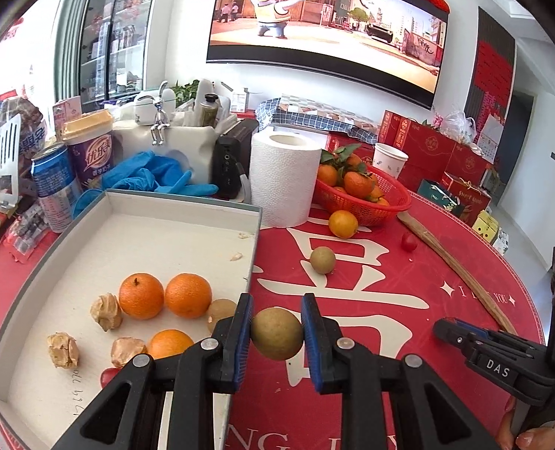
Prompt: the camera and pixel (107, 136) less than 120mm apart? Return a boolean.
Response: false

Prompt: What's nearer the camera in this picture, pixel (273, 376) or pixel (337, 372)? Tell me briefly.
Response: Pixel (337, 372) is nearer the lens.

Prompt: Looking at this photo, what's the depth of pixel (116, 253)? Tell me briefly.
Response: Maybe 196mm.

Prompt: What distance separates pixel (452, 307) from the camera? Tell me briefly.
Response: Close to 201mm.

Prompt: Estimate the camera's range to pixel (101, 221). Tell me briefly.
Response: The camera is 223mm from pixel (101, 221).

